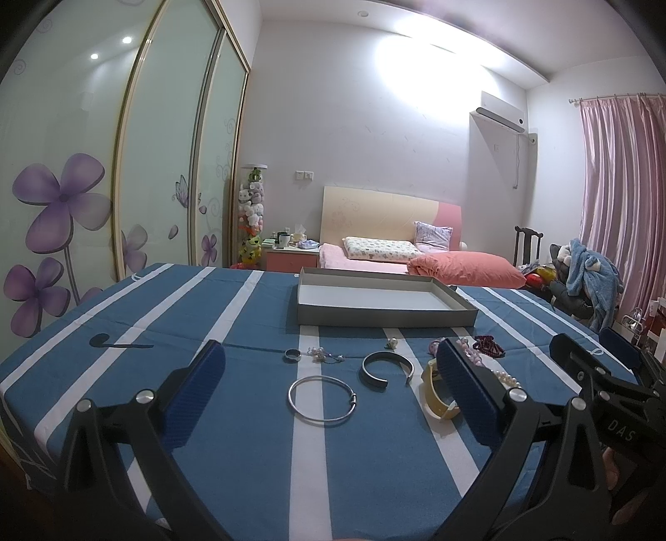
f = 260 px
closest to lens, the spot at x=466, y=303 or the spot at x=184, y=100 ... The spot at x=466, y=303.
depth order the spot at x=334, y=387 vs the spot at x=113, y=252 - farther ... The spot at x=113, y=252.
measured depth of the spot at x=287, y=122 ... 215.0 centimeters.
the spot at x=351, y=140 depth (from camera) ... 225.1 centimeters.
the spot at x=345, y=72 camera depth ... 203.2 centimeters.
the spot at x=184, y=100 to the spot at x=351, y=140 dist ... 161.6 centimeters.
